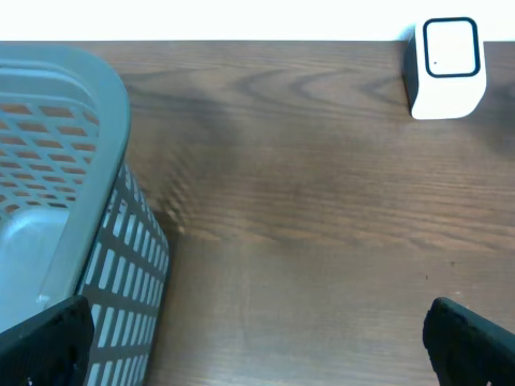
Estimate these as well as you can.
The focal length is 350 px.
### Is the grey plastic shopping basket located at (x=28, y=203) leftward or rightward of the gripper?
left

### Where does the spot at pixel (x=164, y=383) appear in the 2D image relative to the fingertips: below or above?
below

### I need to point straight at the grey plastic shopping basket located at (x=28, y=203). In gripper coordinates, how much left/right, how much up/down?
left by 28.8cm, down by 13.1cm

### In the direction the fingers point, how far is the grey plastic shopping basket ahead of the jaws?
31.8cm

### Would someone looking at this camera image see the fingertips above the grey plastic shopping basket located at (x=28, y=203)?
no

